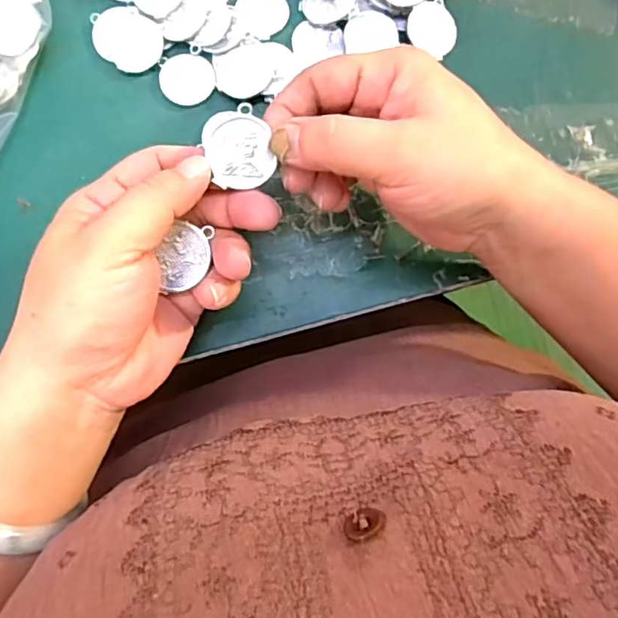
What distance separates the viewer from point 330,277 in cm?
29.0

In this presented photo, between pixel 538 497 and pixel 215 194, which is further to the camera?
pixel 215 194

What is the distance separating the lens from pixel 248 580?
172mm

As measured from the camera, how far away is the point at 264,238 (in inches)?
11.41

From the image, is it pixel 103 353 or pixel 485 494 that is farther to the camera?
pixel 103 353

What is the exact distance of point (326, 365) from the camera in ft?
1.058

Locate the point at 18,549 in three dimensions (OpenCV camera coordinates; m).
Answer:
(-0.107, 0.087, 0.214)

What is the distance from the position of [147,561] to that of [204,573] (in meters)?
0.018

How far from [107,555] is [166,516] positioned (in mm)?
20

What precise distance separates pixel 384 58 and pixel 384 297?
4.64 inches

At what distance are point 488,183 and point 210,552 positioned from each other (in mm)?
158

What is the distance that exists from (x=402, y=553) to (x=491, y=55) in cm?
26.1

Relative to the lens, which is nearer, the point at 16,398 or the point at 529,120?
the point at 16,398

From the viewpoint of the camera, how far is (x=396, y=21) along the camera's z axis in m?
0.302

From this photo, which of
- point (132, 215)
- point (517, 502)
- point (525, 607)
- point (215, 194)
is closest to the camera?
point (525, 607)

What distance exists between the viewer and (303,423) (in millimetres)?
230

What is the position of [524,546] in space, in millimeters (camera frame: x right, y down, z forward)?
(61, 66, 172)

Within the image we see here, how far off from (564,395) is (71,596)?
0.587 ft

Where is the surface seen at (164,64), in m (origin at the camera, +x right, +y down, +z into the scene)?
(-0.078, -0.132, 0.294)

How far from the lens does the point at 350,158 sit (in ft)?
0.695

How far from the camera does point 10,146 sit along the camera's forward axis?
28.4cm

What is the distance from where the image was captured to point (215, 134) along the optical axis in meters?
0.223

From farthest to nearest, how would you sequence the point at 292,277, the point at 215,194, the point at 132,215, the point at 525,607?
the point at 292,277 → the point at 215,194 → the point at 132,215 → the point at 525,607
